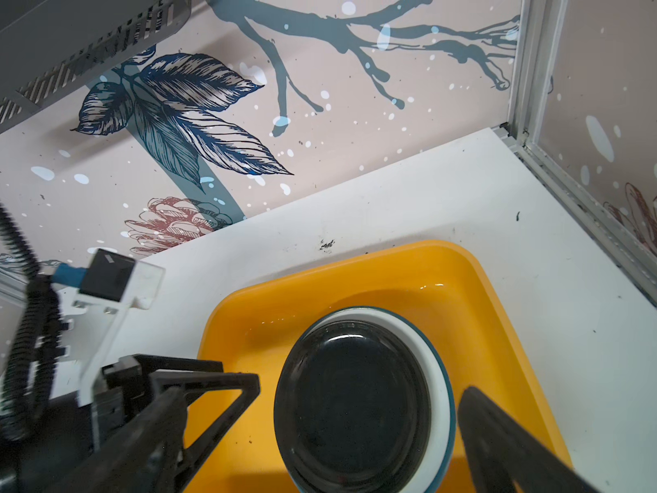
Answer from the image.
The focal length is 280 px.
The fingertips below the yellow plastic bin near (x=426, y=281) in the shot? Yes.
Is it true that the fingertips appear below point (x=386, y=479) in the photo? No.
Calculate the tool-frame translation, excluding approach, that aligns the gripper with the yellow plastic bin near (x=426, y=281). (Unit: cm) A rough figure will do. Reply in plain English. The sideways and vertical offset from the gripper's axis to the yellow plastic bin near (x=426, y=281) is 13cm to the right and 11cm down.
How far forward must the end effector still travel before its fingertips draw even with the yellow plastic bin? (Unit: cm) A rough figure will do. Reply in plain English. The yellow plastic bin lies ahead of the gripper tips, along the gripper axis, by 24cm.
